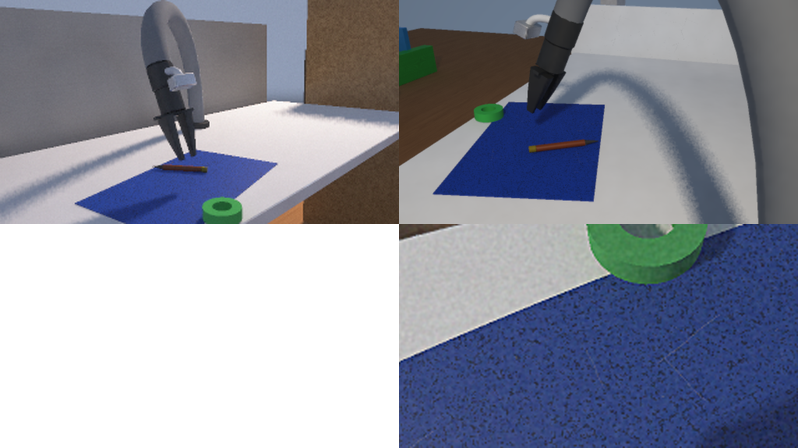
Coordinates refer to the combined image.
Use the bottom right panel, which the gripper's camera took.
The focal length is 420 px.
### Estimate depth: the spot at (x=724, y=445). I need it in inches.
7.3 in

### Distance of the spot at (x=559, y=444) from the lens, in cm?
19.1 cm

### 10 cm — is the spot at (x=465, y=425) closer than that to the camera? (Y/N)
N

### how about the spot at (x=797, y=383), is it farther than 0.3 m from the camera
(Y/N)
N

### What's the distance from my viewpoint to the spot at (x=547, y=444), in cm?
19.2 cm

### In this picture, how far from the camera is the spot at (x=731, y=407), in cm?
19.2 cm

